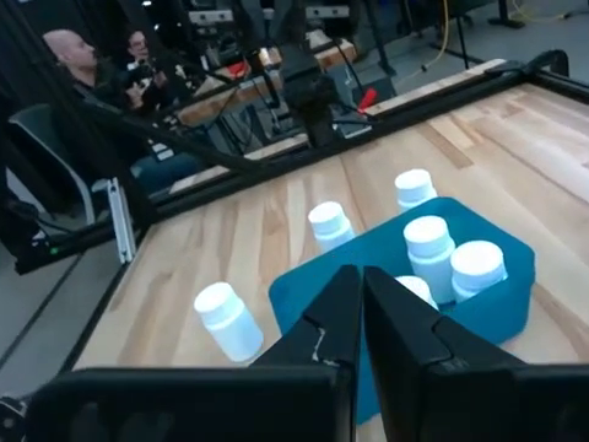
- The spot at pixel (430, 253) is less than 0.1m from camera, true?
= No.
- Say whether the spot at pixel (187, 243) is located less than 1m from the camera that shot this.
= Yes.
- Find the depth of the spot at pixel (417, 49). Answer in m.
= 4.049
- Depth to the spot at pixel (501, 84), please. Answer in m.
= 0.667
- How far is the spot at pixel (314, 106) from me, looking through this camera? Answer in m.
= 0.680
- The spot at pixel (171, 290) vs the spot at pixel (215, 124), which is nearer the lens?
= spot at pixel (171, 290)
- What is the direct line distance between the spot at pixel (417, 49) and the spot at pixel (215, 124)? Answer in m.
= 3.115
